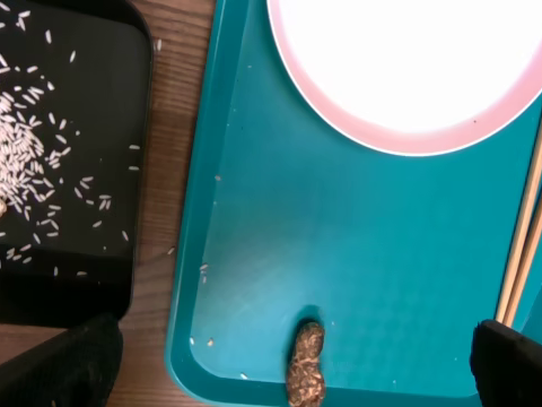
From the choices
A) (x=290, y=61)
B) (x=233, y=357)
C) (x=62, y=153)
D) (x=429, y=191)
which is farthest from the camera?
(x=233, y=357)

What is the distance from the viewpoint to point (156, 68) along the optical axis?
22.2cm

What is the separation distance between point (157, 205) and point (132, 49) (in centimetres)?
9.5

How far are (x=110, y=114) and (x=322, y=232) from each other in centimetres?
15.4

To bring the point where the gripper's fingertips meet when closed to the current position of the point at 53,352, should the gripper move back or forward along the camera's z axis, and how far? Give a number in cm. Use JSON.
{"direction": "back", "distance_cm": 2.1}

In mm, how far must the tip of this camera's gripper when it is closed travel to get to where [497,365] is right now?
48

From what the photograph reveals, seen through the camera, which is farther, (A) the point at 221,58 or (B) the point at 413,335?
(B) the point at 413,335

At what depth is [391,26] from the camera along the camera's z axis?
0.213 metres

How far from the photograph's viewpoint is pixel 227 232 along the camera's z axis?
25.3 centimetres

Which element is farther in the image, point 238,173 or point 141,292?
point 141,292

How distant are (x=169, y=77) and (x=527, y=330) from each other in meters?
0.340

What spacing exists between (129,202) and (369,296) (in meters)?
0.185

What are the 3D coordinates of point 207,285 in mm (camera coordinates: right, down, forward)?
(-45, 58, 264)

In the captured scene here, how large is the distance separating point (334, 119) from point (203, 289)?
14.9 centimetres

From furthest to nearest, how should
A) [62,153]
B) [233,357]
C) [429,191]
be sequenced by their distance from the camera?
[233,357]
[429,191]
[62,153]

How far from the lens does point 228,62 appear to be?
216 millimetres

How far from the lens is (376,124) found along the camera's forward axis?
228mm

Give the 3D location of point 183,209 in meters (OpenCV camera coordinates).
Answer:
(-0.058, 0.004, 0.249)

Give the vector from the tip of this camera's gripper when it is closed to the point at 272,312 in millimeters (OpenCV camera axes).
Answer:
(-5, 48, 180)

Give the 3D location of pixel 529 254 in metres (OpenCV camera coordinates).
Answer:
(0.200, 0.040, 0.268)

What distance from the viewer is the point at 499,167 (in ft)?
0.821

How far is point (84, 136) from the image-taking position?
0.752 ft

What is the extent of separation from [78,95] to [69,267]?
113 millimetres

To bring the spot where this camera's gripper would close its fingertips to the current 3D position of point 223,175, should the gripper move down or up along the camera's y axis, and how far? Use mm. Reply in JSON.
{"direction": "up", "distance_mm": 52}

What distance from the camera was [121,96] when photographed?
0.224 m

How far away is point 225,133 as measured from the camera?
0.764 ft

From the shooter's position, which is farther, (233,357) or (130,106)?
(233,357)
